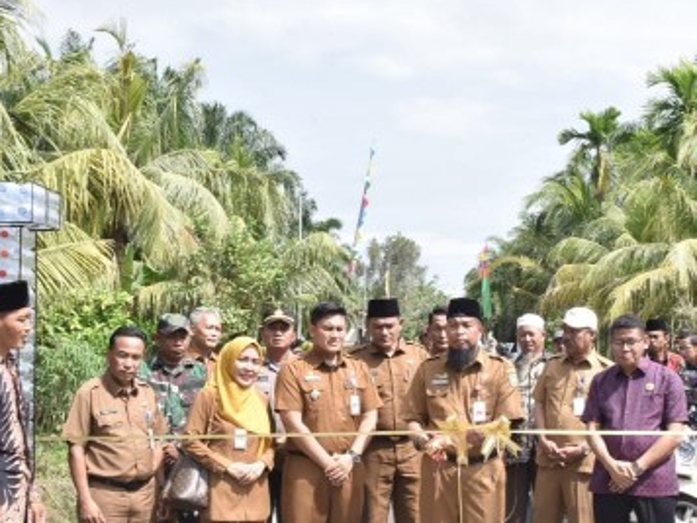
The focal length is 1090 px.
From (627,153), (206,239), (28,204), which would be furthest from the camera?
(627,153)

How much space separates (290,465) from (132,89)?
16357mm

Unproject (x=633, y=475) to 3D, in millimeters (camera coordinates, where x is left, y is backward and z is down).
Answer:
(-1567, -5895, 1177)

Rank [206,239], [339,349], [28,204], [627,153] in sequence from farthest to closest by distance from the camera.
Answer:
[627,153]
[206,239]
[339,349]
[28,204]

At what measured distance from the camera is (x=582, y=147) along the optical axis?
118 feet

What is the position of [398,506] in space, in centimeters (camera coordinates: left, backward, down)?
(-32, -700, 157)

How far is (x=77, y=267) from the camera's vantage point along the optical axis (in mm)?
10471

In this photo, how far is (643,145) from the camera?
26.8 meters

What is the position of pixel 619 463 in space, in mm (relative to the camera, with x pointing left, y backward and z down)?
(-1508, -5968, 1124)

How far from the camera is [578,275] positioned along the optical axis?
23.9 m

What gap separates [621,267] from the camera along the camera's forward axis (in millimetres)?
20048

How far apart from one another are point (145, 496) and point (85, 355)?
22.0 ft

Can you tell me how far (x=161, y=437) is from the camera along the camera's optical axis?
239 inches

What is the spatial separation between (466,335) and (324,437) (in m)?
1.00

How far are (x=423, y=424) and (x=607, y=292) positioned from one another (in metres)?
15.2

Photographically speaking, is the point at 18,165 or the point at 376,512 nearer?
the point at 376,512

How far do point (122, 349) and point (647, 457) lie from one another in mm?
2903

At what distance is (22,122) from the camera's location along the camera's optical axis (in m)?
14.0

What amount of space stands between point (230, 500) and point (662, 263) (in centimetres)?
1425

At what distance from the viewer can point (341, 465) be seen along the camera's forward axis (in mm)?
6111

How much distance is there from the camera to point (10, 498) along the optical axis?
4.62 metres

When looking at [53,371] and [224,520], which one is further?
[53,371]
